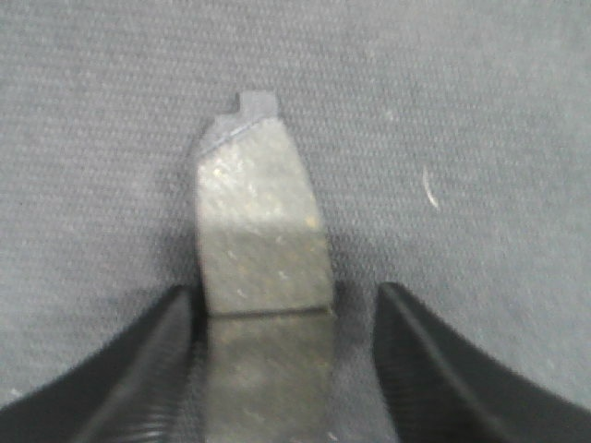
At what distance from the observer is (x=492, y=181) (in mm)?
141

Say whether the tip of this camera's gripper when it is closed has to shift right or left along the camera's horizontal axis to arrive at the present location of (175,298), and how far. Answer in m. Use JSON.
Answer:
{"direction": "left", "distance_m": 0.026}

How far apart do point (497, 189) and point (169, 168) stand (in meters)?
0.099

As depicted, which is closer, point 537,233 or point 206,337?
point 206,337

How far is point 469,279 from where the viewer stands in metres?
0.143

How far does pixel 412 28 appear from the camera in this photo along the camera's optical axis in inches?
5.25

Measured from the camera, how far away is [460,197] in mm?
140

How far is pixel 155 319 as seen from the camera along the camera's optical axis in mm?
95

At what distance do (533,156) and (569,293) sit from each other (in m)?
0.046

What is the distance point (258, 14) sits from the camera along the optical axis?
128 mm

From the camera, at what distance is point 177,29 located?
0.126m

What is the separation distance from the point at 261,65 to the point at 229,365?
82 millimetres

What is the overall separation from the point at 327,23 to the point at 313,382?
0.099m

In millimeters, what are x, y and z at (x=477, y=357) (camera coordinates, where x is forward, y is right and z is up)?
(84, 35, -29)

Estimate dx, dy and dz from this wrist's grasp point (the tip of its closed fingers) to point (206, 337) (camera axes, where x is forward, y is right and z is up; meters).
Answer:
(0.001, -0.022, -0.006)

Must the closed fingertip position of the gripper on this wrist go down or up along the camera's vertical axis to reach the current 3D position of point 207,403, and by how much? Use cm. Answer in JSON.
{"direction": "down", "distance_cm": 2.2}

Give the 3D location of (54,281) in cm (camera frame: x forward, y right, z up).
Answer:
(12.9, -6.5, -2.2)

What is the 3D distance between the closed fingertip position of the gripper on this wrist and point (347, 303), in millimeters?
25

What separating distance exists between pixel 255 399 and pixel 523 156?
10.6 cm

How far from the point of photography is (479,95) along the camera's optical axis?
0.138 m

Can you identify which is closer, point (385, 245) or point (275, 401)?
point (275, 401)

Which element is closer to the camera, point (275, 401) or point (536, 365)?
point (275, 401)

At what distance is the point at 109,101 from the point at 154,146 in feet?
0.055

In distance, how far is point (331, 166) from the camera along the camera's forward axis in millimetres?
135

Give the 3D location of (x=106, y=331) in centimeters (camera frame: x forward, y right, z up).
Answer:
(13.1, -5.2, -3.7)
